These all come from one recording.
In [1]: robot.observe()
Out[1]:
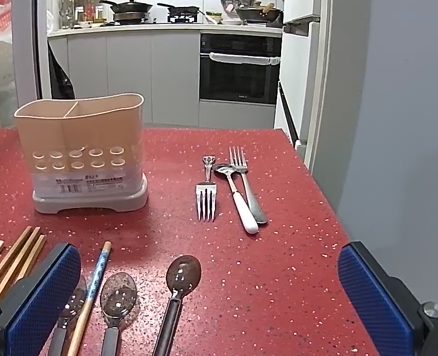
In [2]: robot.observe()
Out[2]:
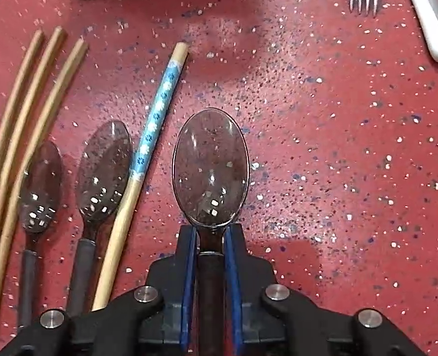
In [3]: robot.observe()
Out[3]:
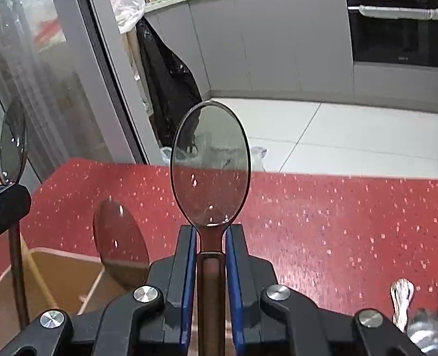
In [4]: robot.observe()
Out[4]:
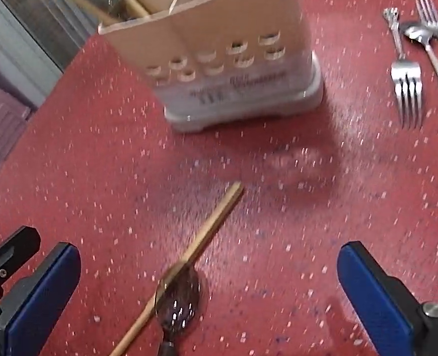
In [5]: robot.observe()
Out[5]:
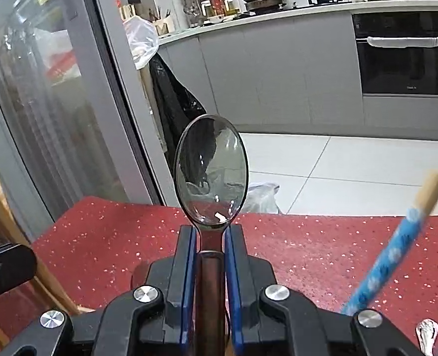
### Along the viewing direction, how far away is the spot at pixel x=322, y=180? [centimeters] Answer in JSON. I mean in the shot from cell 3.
{"estimate_cm": 37.4}

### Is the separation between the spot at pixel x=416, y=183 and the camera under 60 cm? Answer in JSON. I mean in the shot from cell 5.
{"estimate": false}

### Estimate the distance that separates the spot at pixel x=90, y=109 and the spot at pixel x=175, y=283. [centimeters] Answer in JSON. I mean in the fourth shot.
{"estimate_cm": 30.9}

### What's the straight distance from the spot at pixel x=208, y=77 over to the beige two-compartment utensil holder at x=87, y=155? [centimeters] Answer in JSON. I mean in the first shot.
{"estimate_cm": 174.5}

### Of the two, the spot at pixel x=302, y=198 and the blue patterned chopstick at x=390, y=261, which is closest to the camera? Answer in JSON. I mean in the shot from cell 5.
{"estimate": "blue patterned chopstick at x=390, y=261"}

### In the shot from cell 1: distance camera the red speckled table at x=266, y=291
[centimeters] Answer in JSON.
{"estimate_cm": 26.8}

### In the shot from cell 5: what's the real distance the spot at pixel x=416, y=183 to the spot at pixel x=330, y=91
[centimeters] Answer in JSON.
{"estimate_cm": 74.3}

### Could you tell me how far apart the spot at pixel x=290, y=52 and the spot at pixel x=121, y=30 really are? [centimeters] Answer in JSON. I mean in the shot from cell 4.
{"estimate_cm": 12.6}

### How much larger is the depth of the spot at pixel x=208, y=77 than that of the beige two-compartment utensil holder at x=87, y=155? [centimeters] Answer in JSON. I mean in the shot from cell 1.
{"estimate_cm": 162.2}

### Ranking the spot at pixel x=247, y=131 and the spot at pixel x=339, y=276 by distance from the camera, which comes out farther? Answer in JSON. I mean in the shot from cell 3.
{"estimate": "spot at pixel x=247, y=131"}

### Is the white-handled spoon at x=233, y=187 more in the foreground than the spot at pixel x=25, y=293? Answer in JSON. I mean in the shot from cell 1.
{"estimate": false}

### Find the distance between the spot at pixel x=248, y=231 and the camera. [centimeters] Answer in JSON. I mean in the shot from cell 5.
{"estimate_cm": 39.9}

